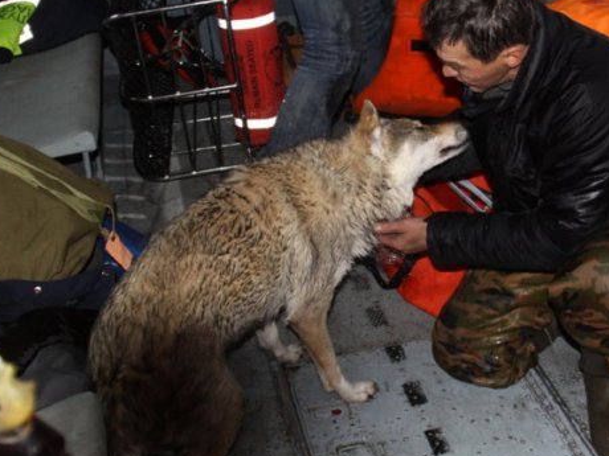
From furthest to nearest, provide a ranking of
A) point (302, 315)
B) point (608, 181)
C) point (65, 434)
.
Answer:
point (302, 315)
point (608, 181)
point (65, 434)

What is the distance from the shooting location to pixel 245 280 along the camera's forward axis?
9.70 ft

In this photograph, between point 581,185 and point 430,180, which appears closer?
point 581,185

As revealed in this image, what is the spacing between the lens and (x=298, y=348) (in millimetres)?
3658

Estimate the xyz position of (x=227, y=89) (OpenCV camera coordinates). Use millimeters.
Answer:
(-463, -836, 4803)

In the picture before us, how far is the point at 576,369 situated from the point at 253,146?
2.53 meters

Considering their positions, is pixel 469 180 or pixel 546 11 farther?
pixel 469 180

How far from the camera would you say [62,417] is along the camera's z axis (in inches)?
88.6

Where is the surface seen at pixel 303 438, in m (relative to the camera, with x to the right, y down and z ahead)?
(0.00, 0.84, 3.19)

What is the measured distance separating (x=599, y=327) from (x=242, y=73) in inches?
110

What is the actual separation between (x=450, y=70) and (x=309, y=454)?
5.15 ft

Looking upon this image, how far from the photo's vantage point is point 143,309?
2726 millimetres

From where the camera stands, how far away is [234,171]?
129 inches

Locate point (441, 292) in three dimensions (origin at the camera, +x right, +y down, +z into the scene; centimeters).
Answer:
(66, 31, 378)

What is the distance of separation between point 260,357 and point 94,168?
6.57 feet

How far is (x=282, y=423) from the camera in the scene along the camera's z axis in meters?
3.27

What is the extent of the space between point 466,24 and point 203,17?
130 inches

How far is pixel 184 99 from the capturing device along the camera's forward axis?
5580mm

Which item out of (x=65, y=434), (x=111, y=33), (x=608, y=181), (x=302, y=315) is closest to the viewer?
(x=65, y=434)

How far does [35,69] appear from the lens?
498cm

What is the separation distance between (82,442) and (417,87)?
278 cm

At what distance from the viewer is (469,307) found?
339cm

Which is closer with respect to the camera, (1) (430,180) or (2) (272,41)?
(1) (430,180)
